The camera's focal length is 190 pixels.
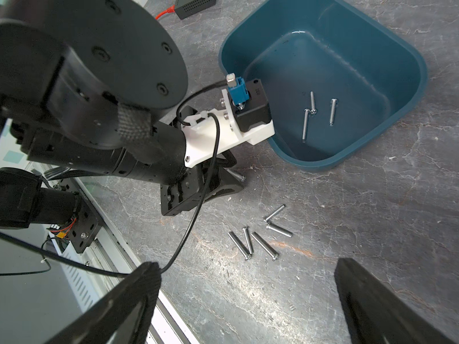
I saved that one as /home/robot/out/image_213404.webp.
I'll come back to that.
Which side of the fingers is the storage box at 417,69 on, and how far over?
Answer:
6.4 inches right
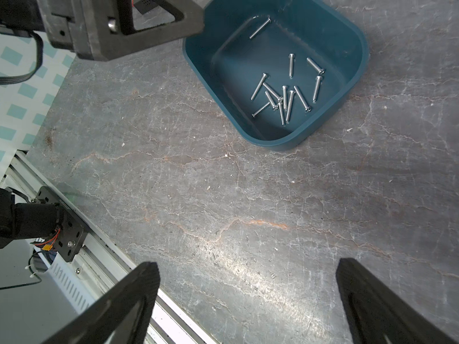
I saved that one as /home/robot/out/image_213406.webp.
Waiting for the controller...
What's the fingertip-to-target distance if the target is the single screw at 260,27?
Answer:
about 14.0 inches
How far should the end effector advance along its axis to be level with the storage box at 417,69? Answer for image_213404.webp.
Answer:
about 5.6 inches
